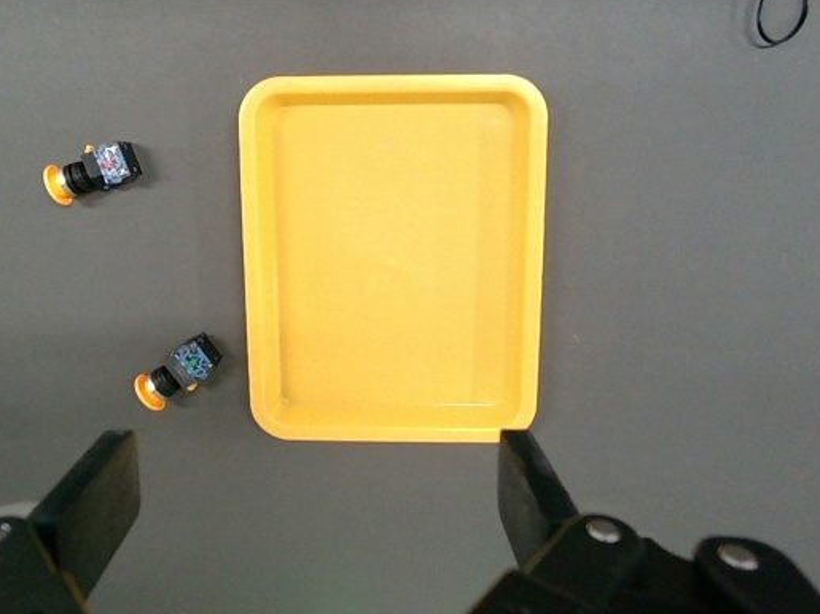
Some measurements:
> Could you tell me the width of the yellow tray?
26.7 cm
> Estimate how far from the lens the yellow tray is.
52.2 cm
